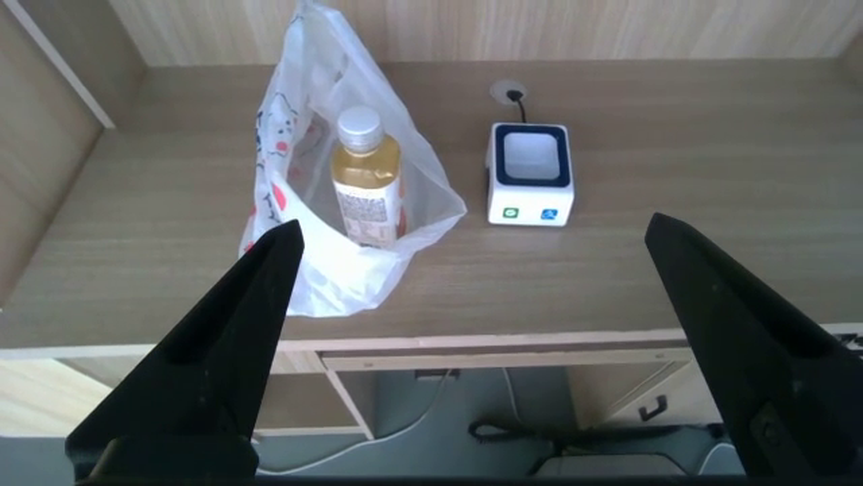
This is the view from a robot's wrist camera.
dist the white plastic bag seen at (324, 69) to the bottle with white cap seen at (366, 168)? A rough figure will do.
I get 25 centimeters.

